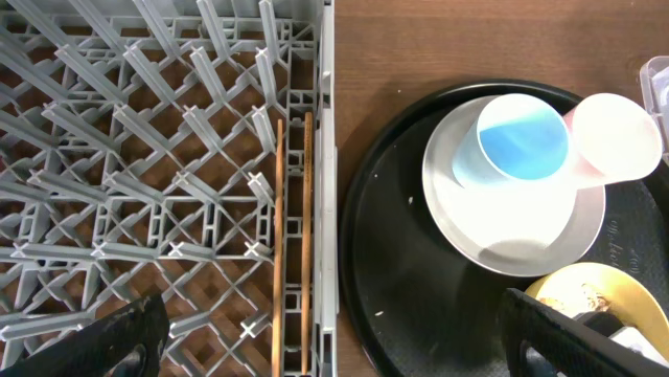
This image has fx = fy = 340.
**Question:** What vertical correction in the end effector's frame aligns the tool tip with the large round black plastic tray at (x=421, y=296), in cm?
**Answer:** Down: 16.3 centimeters.

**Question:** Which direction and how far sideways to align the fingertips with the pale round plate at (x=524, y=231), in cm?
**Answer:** Right: 19.2 centimeters.

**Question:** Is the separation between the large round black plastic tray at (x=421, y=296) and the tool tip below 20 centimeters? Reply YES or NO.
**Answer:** NO.

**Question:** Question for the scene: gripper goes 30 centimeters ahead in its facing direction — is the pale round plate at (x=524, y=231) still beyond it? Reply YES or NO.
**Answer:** NO.

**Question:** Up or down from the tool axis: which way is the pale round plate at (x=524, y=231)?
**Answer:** Down.

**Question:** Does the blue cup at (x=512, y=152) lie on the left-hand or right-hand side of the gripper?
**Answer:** Right.

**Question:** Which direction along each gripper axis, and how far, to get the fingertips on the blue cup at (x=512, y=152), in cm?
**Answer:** Right: 16.2 centimeters / down: 3.4 centimeters / forward: 22.2 centimeters.

